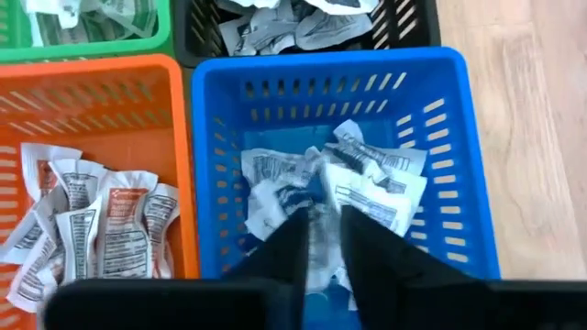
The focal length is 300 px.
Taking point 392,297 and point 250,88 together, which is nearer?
point 392,297

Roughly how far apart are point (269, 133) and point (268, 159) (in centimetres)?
1.6

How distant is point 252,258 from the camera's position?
66 millimetres

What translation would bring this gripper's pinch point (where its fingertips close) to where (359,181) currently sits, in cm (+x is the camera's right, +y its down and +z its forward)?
(2.0, -1.1, 2.7)

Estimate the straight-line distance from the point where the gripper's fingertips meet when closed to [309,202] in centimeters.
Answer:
3.8

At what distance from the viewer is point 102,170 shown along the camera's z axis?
5.97 inches

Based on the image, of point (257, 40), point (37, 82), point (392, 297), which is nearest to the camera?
point (392, 297)

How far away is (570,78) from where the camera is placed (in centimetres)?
19.1

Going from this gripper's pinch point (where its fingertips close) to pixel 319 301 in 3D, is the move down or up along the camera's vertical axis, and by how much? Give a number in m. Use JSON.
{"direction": "down", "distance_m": 0.053}

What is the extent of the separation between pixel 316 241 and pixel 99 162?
122mm

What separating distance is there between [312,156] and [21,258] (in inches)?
5.86

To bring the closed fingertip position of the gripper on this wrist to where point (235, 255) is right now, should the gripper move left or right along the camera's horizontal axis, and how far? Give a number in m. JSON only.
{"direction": "left", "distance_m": 0.038}

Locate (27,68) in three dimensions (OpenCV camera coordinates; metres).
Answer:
(-0.099, -0.037, 0.110)

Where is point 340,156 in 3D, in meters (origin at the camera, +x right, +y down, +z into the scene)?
(0.025, -0.005, 0.157)

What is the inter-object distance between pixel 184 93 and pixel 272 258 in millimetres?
84

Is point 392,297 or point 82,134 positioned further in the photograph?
point 82,134

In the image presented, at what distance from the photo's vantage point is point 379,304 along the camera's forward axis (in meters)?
0.068

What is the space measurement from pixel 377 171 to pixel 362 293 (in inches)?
2.85

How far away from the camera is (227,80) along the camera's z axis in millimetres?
124

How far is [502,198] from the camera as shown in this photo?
177 millimetres

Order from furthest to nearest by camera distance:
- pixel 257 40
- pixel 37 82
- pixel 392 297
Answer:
pixel 257 40
pixel 37 82
pixel 392 297

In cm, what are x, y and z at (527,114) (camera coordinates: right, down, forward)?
(14.8, -3.3, 18.6)

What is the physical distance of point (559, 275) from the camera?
0.573 ft

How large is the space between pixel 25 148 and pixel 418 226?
0.202m

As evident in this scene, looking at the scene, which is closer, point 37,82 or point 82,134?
point 37,82

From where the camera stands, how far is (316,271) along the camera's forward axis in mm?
144

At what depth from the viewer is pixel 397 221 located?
0.435 feet
